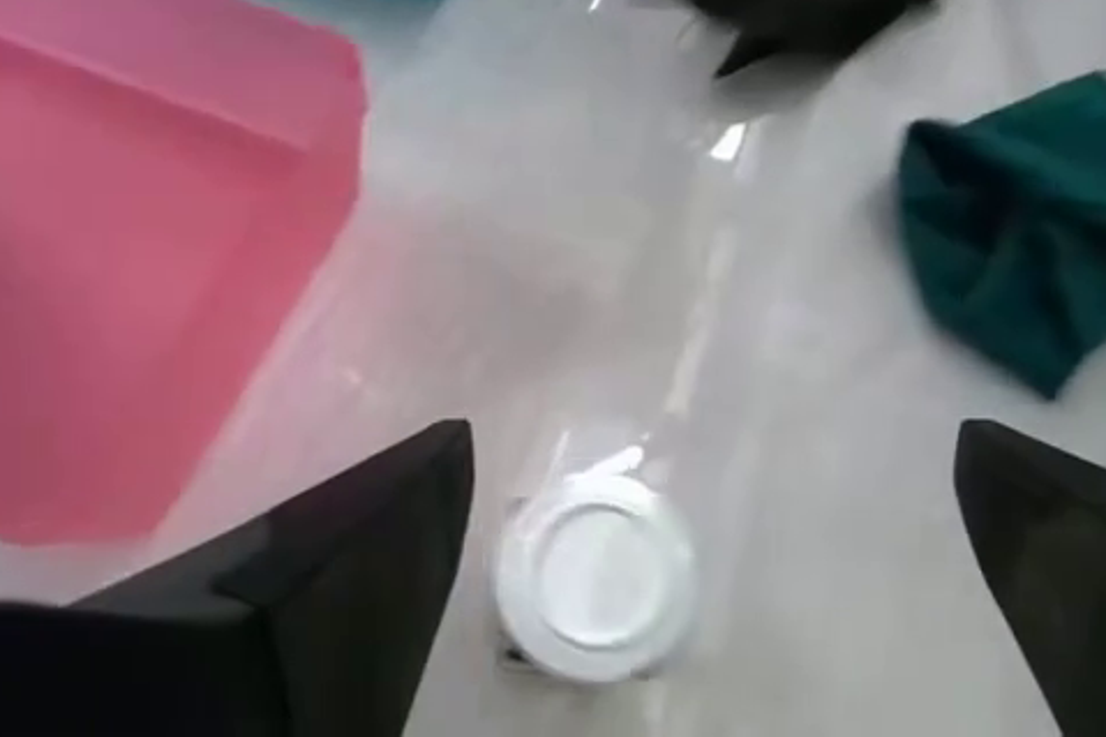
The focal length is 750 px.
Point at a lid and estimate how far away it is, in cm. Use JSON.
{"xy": [594, 567], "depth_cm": 16.1}
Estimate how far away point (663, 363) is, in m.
0.313
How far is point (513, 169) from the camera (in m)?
0.340
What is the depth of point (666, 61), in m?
0.389
